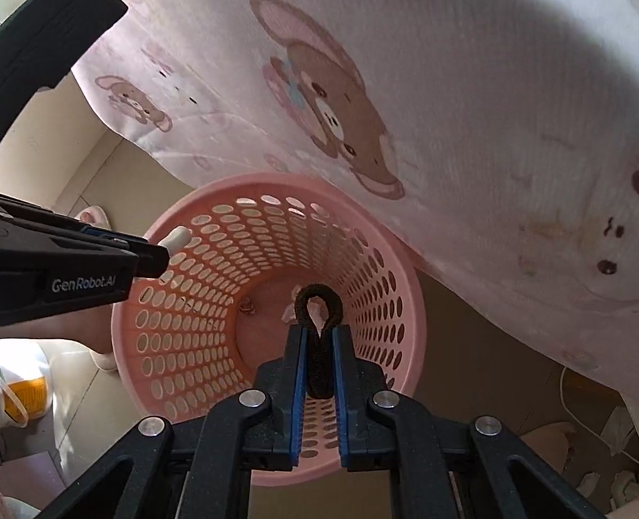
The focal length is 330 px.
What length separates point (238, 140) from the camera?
0.878 ft

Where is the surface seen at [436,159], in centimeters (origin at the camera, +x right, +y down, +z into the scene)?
(3.3, -2.8, 8.6)

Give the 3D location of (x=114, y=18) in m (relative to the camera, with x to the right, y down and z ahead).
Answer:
(-0.060, -0.070, 0.063)

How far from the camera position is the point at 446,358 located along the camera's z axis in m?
0.418

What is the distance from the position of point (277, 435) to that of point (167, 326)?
0.269m

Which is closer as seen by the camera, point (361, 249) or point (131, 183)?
point (361, 249)

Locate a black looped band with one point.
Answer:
(319,344)

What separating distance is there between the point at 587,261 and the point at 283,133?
141 millimetres

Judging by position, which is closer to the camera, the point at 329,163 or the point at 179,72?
the point at 329,163

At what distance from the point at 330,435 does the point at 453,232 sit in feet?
0.694

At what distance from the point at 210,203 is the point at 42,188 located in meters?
0.420

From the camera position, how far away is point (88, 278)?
80 millimetres

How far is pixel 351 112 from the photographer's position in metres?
0.093

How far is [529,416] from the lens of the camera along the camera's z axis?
0.390 metres

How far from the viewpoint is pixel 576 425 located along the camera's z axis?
1.219ft

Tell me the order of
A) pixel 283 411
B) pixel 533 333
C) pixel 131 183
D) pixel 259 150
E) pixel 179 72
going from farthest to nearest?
pixel 131 183 → pixel 259 150 → pixel 179 72 → pixel 533 333 → pixel 283 411

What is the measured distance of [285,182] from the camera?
250 millimetres

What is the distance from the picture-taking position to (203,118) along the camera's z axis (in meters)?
0.251
